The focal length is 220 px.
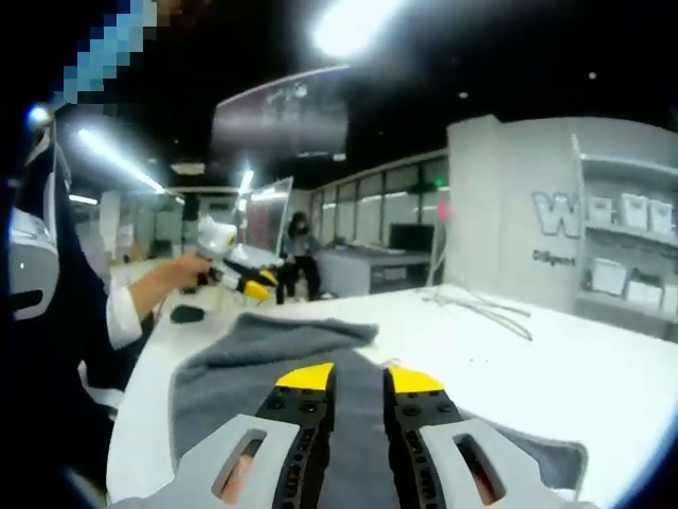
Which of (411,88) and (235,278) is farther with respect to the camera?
(411,88)

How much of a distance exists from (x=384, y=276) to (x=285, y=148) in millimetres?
1986

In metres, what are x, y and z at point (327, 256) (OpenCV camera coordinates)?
(-0.329, -0.107, 2.891)

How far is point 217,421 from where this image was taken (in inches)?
7.09

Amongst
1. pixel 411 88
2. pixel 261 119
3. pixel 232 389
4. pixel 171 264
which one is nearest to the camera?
pixel 232 389

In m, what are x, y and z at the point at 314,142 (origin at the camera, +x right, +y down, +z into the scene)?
(-0.113, -0.351, 0.574)

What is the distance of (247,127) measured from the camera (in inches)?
24.66

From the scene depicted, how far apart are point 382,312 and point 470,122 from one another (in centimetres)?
292.0

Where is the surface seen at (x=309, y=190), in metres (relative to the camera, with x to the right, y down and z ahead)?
(-1.232, -2.097, 6.047)

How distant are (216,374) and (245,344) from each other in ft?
0.303

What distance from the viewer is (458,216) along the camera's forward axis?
2574mm

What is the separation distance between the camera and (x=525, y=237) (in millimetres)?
1976

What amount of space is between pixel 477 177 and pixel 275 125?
2.515 metres

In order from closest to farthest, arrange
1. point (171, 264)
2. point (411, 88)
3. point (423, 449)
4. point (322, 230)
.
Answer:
1. point (423, 449)
2. point (171, 264)
3. point (411, 88)
4. point (322, 230)

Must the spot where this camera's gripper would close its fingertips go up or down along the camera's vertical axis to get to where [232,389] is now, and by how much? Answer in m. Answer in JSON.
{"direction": "down", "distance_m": 0.121}

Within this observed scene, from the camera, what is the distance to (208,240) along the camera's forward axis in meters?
0.373

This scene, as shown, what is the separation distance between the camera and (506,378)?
0.289 m

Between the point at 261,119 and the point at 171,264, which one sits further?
the point at 261,119

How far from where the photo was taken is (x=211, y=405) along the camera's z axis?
0.203 m

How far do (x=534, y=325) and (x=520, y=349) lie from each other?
210mm

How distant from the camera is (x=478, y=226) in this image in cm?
235.5

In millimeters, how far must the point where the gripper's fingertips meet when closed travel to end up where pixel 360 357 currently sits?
274

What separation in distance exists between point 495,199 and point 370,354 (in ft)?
8.313

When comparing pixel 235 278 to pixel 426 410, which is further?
pixel 235 278

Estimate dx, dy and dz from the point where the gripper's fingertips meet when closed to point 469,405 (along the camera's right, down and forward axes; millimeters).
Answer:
(154, 145, 113)

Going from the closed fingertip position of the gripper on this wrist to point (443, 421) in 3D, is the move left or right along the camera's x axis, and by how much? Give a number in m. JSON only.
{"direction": "right", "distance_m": 0.020}

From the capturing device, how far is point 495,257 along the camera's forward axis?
221.6 centimetres
